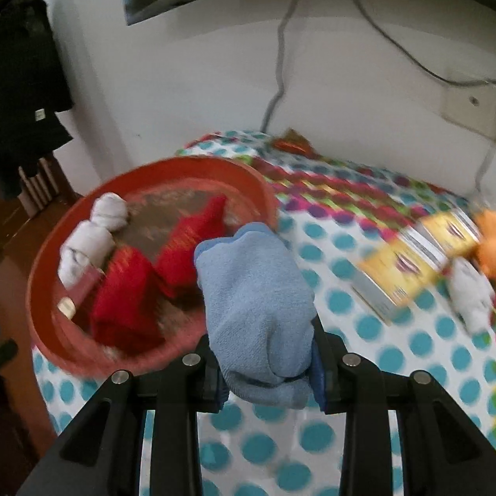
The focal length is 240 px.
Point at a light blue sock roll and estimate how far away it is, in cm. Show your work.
Location: (255, 300)
Opposite edges: (207, 329), (315, 308)
Span in pixels = sqrt((315 - 207)^2 + (329 - 308)^2) = 110 px
True span ≈ 4.5 cm
Depth = focal length * true span / span in pixels = 240 * 4.5 / 110 = 9.8 cm
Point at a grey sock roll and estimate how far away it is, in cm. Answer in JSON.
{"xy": [471, 295], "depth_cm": 15.7}
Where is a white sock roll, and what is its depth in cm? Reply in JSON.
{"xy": [87, 233], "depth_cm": 22.0}
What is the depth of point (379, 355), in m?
0.164
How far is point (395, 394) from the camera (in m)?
0.063
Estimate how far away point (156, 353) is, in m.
0.137
